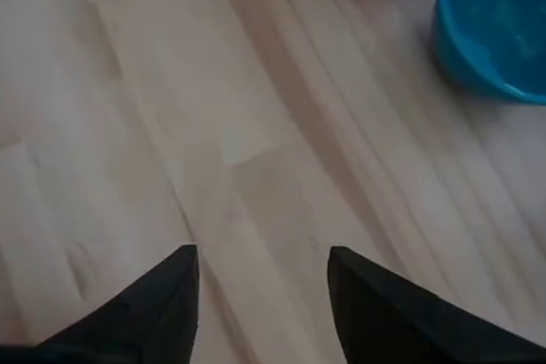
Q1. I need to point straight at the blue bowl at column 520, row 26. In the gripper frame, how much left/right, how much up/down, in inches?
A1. right: 9.9, then up: 2.6

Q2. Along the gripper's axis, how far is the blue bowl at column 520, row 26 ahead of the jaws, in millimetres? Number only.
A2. 283

